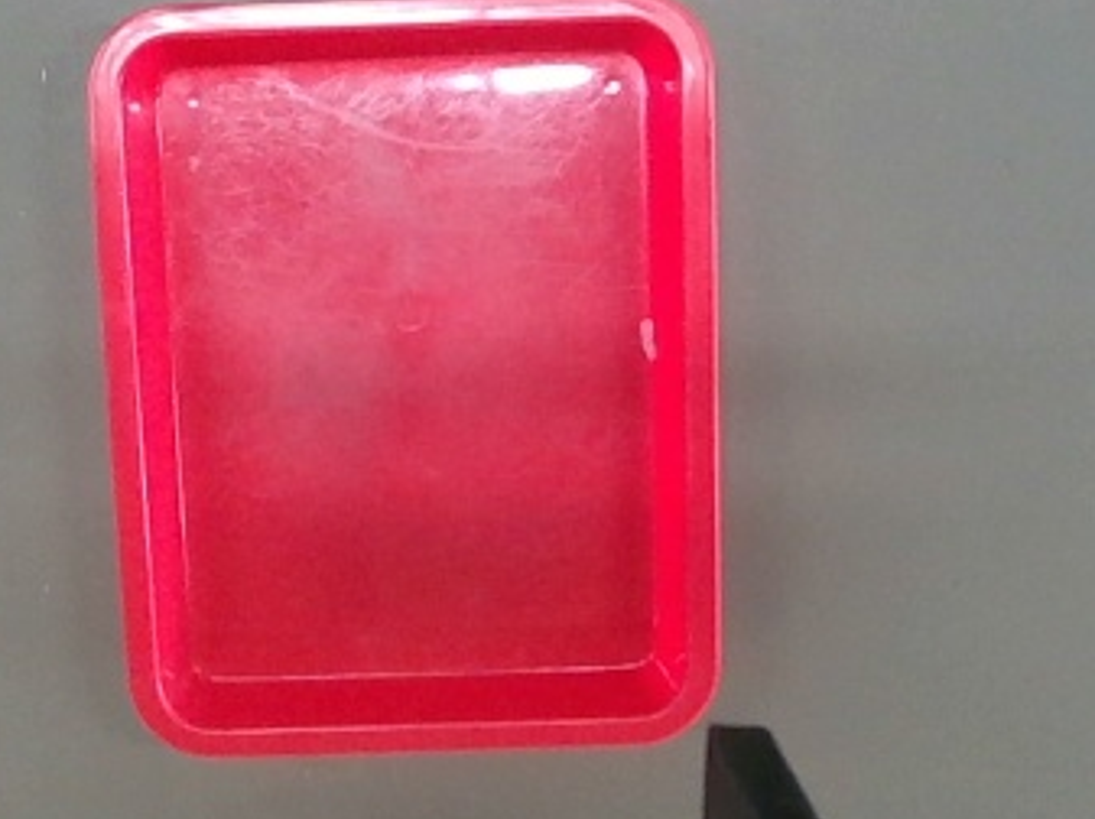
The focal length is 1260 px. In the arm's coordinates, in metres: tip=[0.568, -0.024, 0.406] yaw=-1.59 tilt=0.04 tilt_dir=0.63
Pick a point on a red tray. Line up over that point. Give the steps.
Red tray: pixel (404, 232)
Going straight down, the gripper lands at: (420, 349)
Error right in the picture ≈ -0.006 m
Error up in the picture ≈ 0.054 m
Picture right, in the arm's axes = (cos(yaw), sin(yaw)) = (cos(-1.59), sin(-1.59)) = (-0.019, -1.000)
Picture up, in the arm's axes = (-sin(yaw), cos(yaw)) = (1.000, -0.019)
Move = error right · picture right + error up · picture up = -0.006 · (-0.019, -1.000) + 0.054 · (1.000, -0.019) = (0.054, 0.005) m
Target = tip + move = (0.568, -0.024) + (0.054, 0.005) = (0.622, -0.019) m
Length of the move = √(0.054² + 0.005²) = 0.054 m
Lined up before the move (within 0.02 m)? 0.054 ≥ 0.02, so no
